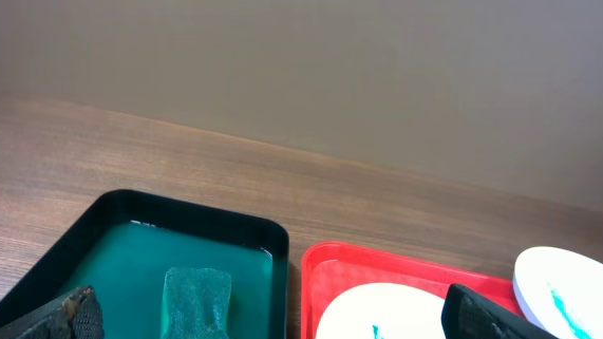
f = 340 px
Depth-wise, along the approach, the white plate at pixel (399, 330) lies in front of the fingers by 14.9 centimeters.
The sideways and vertical offset from the gripper's axis to the white plate at pixel (399, 330) is 11.5 centimeters to the right and 18.5 centimeters down.
The forward distance from the fingertips along the approach axis to the tray at pixel (357, 268) is 22.5 centimeters.
Compared with the fingertips, the tray at pixel (357, 268) sits off to the side by 9.2 centimeters to the right.
